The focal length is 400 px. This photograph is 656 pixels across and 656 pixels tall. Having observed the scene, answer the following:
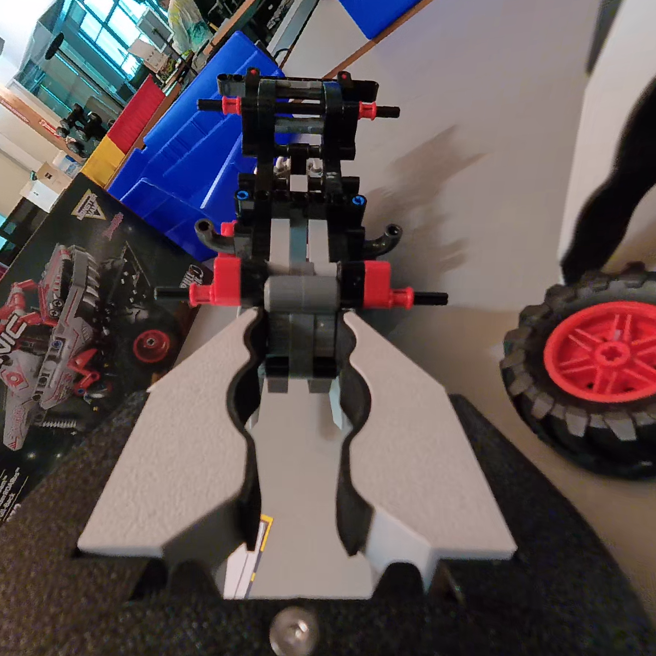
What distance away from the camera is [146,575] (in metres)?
0.06

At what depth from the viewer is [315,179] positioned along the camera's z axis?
0.20 meters

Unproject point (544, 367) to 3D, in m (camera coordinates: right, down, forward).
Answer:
(0.060, 0.012, 0.118)

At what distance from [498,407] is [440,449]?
2.93 inches

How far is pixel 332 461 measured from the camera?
0.589ft

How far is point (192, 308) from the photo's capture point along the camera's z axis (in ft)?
1.24

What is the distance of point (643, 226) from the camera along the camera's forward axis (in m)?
0.15

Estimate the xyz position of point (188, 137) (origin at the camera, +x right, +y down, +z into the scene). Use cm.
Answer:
(-19.5, -25.6, 56.0)

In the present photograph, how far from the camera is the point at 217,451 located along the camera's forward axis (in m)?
0.08

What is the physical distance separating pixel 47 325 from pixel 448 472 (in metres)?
0.31

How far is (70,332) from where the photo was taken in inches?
11.53

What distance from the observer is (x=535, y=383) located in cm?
11.5

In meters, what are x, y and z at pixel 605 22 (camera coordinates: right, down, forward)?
(0.065, -0.072, 0.108)

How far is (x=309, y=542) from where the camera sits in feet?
0.54

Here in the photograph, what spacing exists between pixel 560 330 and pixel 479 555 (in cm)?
8.0

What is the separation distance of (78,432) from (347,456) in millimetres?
287
